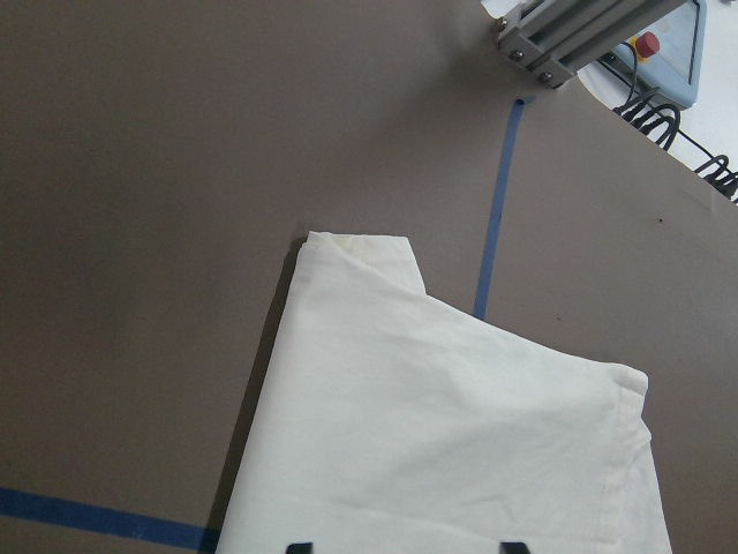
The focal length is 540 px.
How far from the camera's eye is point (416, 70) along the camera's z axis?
0.376 meters

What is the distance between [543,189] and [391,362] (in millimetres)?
198

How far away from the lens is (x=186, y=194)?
278 millimetres

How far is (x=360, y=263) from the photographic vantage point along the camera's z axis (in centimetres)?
32.2

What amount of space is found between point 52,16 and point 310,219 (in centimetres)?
16.2

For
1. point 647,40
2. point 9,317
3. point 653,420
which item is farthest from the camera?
point 647,40

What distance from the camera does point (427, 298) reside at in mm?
341

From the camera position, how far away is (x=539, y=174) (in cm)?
41.9

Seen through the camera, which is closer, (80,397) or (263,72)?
(80,397)

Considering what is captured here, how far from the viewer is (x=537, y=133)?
16.86 inches

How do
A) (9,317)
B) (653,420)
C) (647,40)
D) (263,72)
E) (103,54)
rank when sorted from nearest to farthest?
(9,317) < (103,54) < (263,72) < (653,420) < (647,40)

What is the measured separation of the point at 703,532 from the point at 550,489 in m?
0.182

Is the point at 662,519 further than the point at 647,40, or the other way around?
the point at 647,40

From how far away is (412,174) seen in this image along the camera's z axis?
356 millimetres

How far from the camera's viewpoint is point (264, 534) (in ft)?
0.848

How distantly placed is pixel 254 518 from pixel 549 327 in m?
0.243

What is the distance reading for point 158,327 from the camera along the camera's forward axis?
10.18 inches

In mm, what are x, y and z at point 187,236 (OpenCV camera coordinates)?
(-93, -23, 274)

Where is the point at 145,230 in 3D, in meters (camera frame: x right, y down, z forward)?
(-0.110, -0.025, 0.265)

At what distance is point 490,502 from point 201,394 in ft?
0.622

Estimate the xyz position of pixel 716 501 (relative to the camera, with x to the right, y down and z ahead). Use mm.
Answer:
(293, 187, 450)

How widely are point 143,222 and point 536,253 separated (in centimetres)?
27.2
